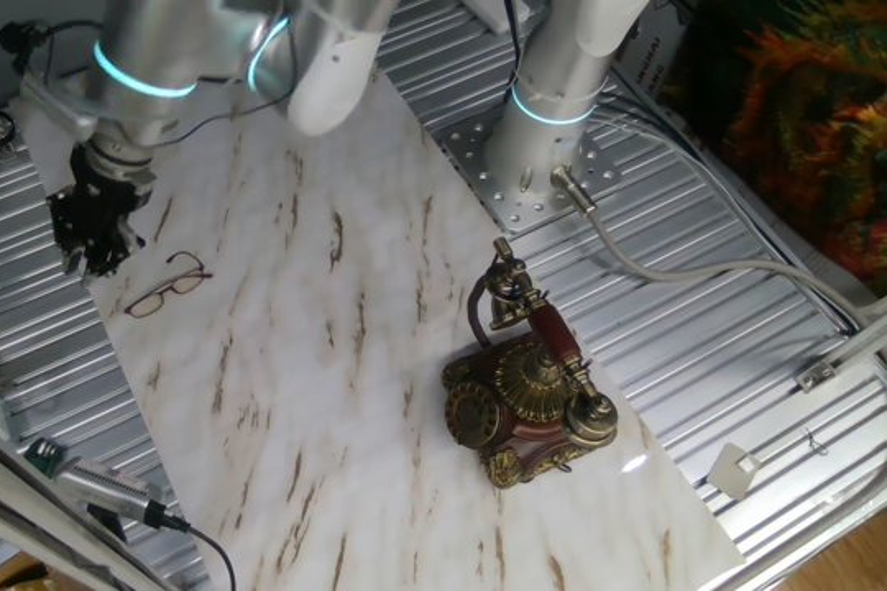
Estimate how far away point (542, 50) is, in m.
1.00
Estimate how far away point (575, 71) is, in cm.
99.7
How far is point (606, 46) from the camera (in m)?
0.97
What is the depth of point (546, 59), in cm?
100.3
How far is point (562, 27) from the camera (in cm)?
95.1
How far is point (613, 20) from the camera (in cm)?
92.0
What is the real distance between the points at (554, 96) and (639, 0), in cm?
16.6
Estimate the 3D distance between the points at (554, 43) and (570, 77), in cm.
5.6
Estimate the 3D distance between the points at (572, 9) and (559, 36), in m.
0.06
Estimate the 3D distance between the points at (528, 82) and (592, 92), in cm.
8.9
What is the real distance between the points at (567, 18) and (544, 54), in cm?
7.3
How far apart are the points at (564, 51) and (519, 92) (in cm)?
11.6
